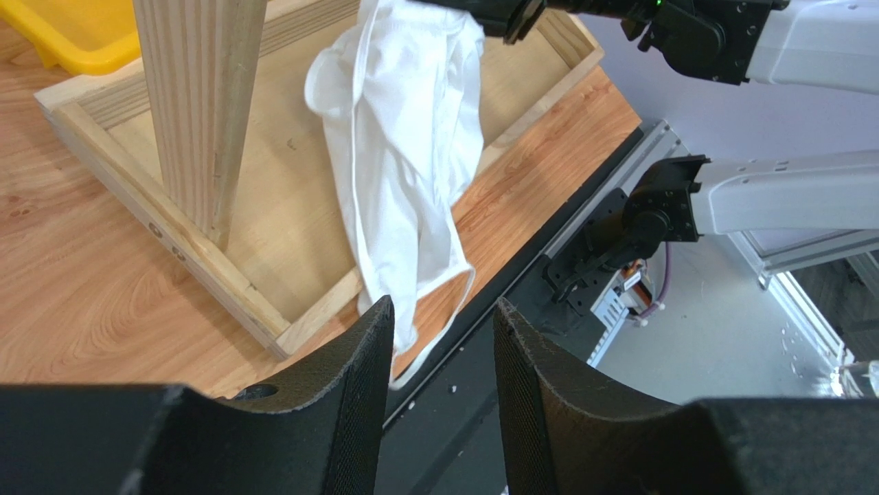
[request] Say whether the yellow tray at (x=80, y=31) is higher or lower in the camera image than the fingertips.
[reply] Higher
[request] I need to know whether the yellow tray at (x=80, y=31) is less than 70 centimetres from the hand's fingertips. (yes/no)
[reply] Yes
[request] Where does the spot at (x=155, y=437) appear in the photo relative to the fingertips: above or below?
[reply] Below
